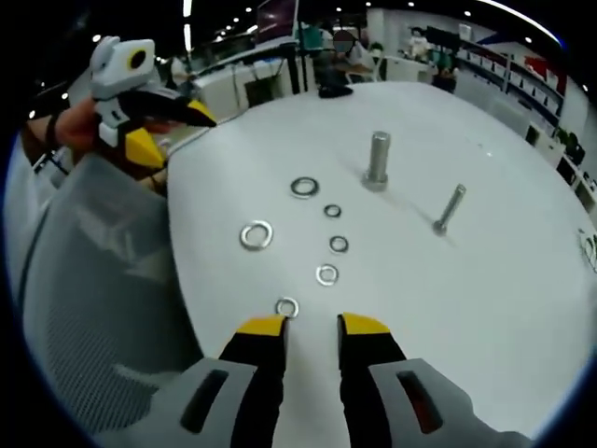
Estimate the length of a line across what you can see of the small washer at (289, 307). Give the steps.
Real span ≈ 1.9 cm
Opposite edges: (276, 302), (298, 311)
Span in pixels = √((298 - 276)² + (311 - 302)²) = 24 px
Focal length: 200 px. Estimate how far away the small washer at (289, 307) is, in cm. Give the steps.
Depth = focal length × real span / span in pixels = 200 × 1.9 / 24 = 15.8 cm
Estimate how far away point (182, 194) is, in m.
0.261
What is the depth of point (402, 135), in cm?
30.3
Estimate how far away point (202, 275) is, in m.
0.175
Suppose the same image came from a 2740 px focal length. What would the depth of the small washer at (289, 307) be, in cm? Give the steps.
Depth = focal length × real span / span in pixels = 2740 × 1.9 / 24 = 216.9 cm
